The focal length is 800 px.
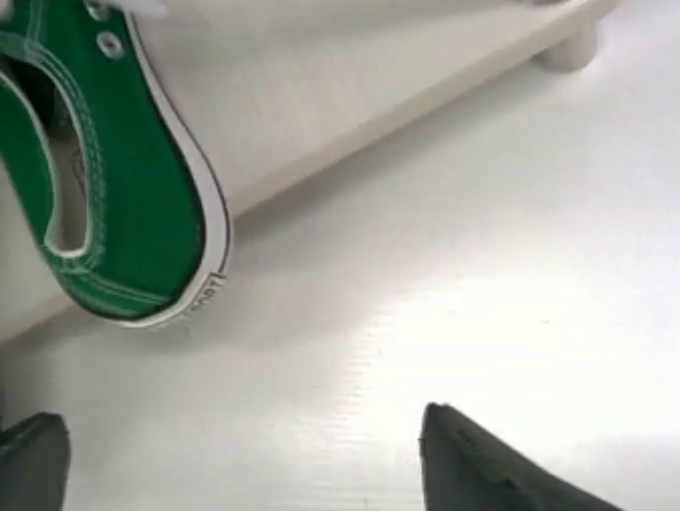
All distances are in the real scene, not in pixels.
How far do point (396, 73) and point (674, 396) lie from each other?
0.489 ft

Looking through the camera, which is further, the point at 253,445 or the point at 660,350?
the point at 253,445

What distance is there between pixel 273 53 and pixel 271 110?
0.070 ft

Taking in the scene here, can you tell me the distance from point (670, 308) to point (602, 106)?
81 mm

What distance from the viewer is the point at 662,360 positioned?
11.46 inches

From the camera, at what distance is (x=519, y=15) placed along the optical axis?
0.267 metres

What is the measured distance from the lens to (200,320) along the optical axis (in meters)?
0.359

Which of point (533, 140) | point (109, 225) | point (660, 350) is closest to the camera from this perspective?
point (109, 225)

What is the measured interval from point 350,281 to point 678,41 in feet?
0.499

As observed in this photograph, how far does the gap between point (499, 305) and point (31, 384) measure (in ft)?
0.766

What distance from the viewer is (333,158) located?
29.1 centimetres

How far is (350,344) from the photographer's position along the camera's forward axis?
333mm

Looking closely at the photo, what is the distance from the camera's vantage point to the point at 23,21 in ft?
0.826

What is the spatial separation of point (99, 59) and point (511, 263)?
16.9cm

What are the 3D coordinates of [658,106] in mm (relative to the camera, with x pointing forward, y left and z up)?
(309, -117, 54)

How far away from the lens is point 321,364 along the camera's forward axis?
0.335 metres

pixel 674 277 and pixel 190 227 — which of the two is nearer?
pixel 190 227

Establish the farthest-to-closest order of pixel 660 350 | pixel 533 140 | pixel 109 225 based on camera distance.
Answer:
pixel 533 140 → pixel 660 350 → pixel 109 225

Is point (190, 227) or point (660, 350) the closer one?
point (190, 227)

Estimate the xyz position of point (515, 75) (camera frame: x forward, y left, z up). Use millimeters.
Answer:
(330, -69, 70)

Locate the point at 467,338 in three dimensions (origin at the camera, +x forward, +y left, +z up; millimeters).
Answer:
(317, -49, -33)

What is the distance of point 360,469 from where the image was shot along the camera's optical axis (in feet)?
1.052

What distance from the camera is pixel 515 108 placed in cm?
32.8
